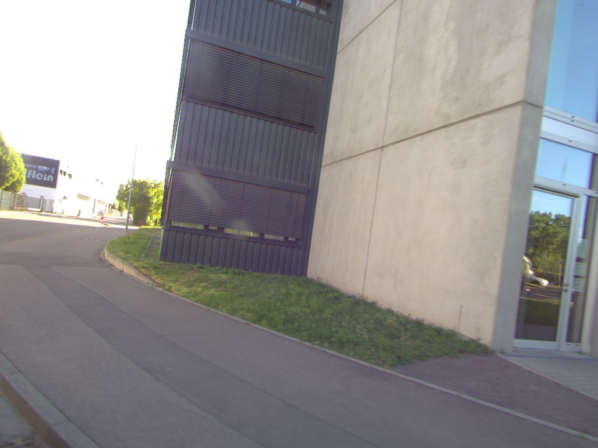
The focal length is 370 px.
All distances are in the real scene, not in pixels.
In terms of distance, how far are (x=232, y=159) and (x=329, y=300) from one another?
5.33 meters

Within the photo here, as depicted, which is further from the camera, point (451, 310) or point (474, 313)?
point (451, 310)

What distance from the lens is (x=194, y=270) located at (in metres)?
9.37

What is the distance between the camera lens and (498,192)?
18.2 feet

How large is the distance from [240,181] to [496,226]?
7106 millimetres

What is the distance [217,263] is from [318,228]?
321 cm

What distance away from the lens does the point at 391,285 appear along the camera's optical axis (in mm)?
7572

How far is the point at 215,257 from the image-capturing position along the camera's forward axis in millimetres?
10694

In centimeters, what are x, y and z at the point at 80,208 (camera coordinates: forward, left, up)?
(6183, 3752, 255)

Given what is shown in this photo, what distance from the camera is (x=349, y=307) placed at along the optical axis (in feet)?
23.4

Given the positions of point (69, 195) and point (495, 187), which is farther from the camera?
point (69, 195)

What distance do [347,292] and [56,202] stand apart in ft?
206

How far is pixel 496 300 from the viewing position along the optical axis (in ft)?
17.4

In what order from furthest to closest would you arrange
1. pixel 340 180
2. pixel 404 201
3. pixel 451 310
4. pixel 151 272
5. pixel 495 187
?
pixel 340 180, pixel 151 272, pixel 404 201, pixel 451 310, pixel 495 187

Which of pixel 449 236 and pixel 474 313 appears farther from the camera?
pixel 449 236

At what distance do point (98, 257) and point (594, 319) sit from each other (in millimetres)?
12374

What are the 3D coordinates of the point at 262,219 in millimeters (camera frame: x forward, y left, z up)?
(11104, 1117, 127)

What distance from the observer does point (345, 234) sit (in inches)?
382

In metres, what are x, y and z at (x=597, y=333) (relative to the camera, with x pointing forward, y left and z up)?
(6.11, -4.80, -1.71)

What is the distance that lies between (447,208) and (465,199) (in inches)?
15.3

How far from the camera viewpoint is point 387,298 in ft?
25.1

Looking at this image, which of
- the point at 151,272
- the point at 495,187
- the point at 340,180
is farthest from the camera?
the point at 340,180

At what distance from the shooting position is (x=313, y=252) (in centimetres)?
1148
